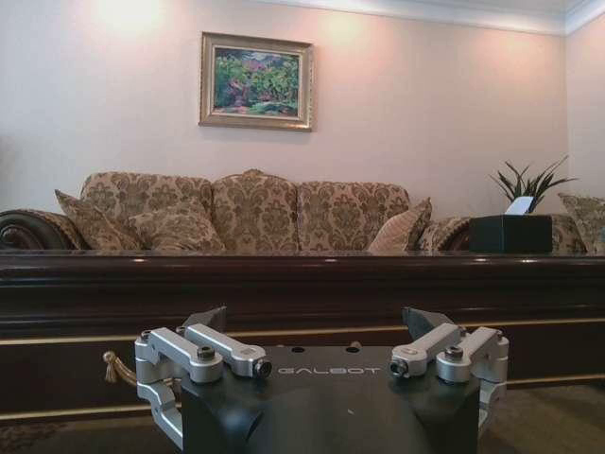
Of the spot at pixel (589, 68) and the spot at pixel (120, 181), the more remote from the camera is the spot at pixel (589, 68).
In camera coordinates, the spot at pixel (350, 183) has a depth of 2.33 metres.
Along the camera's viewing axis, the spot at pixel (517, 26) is 2.91 metres out.
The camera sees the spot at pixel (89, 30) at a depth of 2.36 metres.
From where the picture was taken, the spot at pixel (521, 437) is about 0.99 metres away.
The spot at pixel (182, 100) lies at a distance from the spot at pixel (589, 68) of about 3.03 metres.
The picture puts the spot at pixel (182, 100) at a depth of 2.44 metres.
